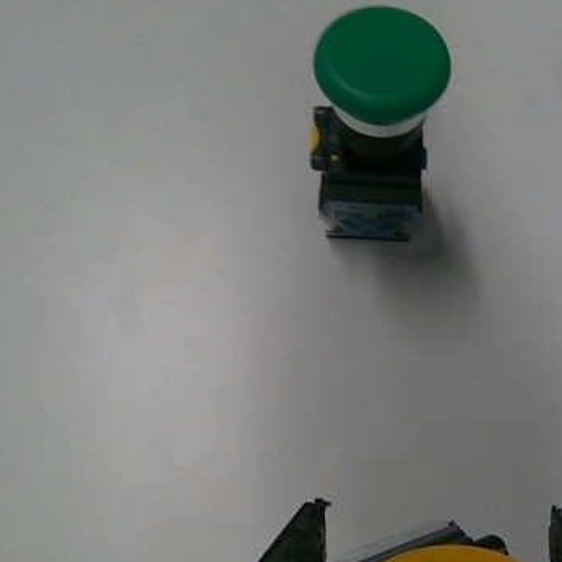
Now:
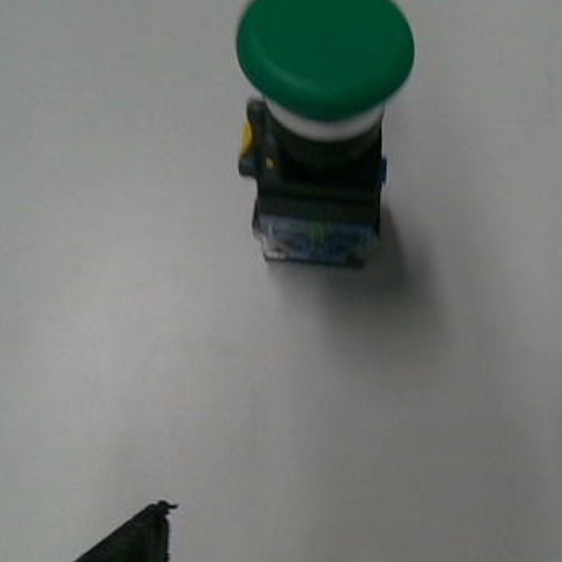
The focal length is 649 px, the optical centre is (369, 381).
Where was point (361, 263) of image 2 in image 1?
[406, 237]
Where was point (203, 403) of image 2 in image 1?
[283, 355]
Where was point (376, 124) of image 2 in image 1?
[420, 123]
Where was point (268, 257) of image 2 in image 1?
[330, 234]
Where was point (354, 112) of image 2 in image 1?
[404, 116]
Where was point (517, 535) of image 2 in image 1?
[544, 454]
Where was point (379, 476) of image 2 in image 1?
[428, 410]
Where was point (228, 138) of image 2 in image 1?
[294, 131]
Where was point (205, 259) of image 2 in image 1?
[277, 238]
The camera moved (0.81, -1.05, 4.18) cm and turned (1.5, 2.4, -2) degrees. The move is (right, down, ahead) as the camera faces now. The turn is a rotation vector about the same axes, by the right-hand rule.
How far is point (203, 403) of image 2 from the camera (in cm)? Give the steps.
Same point in image 1: (283, 355)
Lens distortion: small
Without the rotation = (283, 355) rotated by (-1.5, -2.4, 2) degrees = (256, 368)
Parallax in x = 256 − 203 = 53 px
Pixels from centre = 256 − 369 = -113 px
Depth = (focal length × move right − pixels from centre × move ahead) / parallax = (649 × 0.81 − (-113) × 4.18) / 53 = (525.69 − (-472.34)) / 53 = 998.03 / 53 = 18.8 cm
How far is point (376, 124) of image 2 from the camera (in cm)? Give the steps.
Same point in image 1: (420, 123)
Lens distortion: small
Without the rotation = (420, 123) rotated by (-1.5, -2.4, 2) degrees = (401, 145)
Parallax in x = 401 − 376 = 25 px
Pixels from centre = 401 − 369 = 32 px
Depth = (focal length × move right − pixels from centre × move ahead) / parallax = (649 × 0.81 − 32 × 4.18) / 25 = (525.69 − 133.76) / 25 = 391.93 / 25 = 15.7 cm
